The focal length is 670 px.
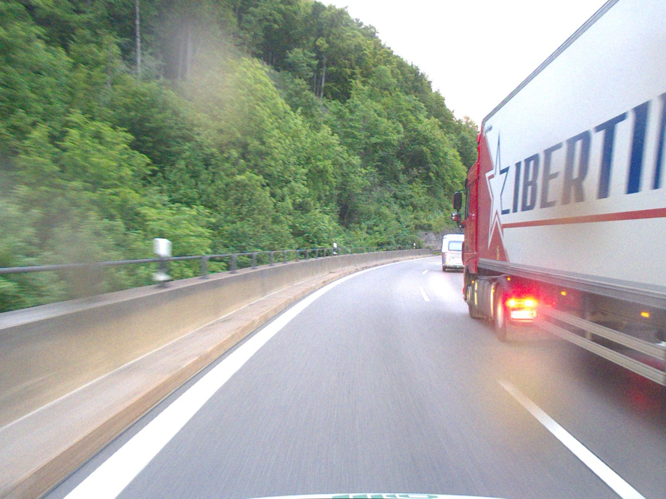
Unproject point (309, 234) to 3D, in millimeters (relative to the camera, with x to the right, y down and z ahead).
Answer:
(-1996, -1248, 57392)

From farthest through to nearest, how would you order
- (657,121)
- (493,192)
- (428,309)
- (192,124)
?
(192,124), (428,309), (493,192), (657,121)

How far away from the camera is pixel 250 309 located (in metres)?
14.1

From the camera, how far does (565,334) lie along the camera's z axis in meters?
8.20

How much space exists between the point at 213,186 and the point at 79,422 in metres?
53.8

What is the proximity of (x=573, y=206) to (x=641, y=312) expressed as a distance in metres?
1.35

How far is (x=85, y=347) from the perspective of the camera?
20.9 feet

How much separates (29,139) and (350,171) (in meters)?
39.9

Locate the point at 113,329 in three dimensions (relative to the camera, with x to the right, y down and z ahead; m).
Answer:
(-2.30, 0.80, 7.09)

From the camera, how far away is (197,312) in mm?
10683

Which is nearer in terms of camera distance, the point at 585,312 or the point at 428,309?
the point at 585,312

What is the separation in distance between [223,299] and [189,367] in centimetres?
523

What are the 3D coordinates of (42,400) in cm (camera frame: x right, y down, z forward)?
(-235, 117, 550)

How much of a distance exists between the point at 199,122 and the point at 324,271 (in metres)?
37.0

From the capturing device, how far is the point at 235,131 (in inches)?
2094

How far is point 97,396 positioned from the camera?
5.98 m

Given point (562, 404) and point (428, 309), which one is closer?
point (562, 404)

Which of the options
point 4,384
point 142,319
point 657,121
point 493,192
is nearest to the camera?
point 4,384

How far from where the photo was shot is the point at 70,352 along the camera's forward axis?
600cm

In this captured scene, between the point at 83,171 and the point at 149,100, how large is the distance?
1629 cm

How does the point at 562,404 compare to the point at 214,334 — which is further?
the point at 214,334

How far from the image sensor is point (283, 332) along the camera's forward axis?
11.7 metres

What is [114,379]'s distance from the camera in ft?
22.1
